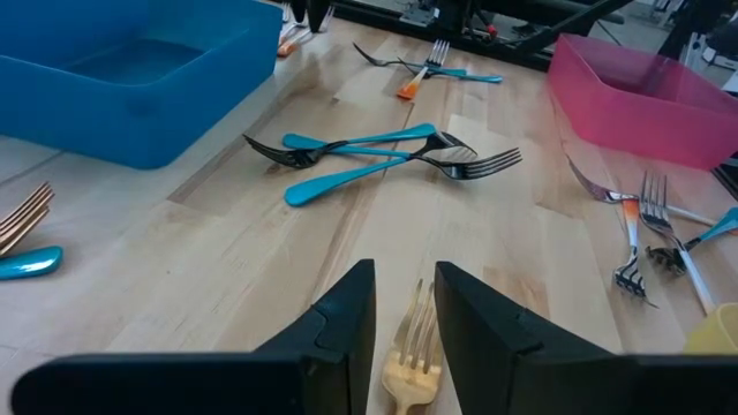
Question: Which of the image's two halves, left or right, should you print if you want the part of the blue bin at (127, 70) in the print?
Answer: left

Question: If you faced the camera, which of your ears, right or left, would be farther from the blue bin at (127, 70)?
Answer: left

